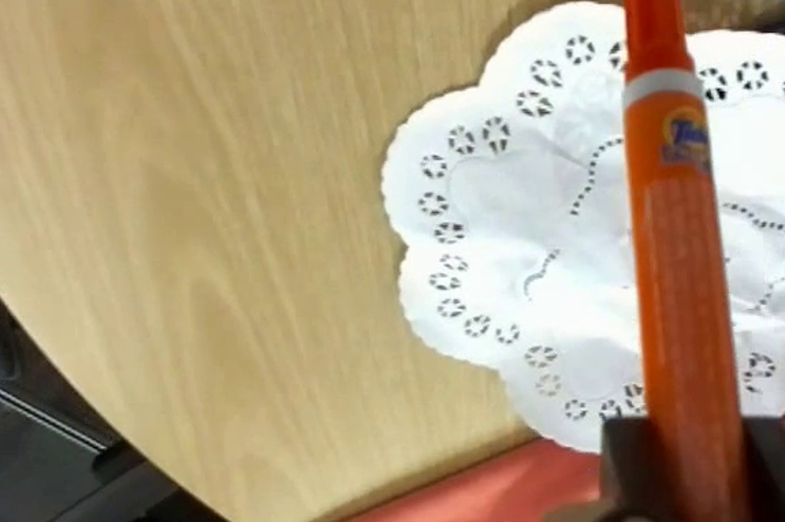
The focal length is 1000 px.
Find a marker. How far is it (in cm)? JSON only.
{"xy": [687, 289], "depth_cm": 16.4}
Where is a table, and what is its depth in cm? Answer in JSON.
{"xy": [92, 138], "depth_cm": 41.3}
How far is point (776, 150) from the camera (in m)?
0.387
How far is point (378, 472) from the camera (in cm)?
55.9
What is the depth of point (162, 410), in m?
0.531
